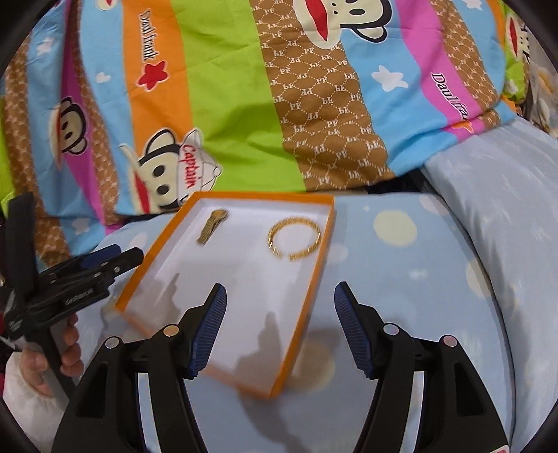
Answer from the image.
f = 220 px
camera depth of the point at (288,399) - 13.3 centimeters
camera depth of the point at (190,362) - 6.2 centimeters
camera depth of the point at (396,274) - 18.4 centimeters
camera depth of the striped cartoon-monkey quilt at (244,105) - 29.5 centimeters
camera depth of the point at (262,362) - 16.0 centimeters
camera depth of the point at (409,271) - 18.1 centimeters
straight-line distance the point at (288,399) to the striped cartoon-monkey quilt at (244,105) - 37.6 centimeters
est. distance the point at (190,362) to the point at (423,278) - 20.1 centimeters
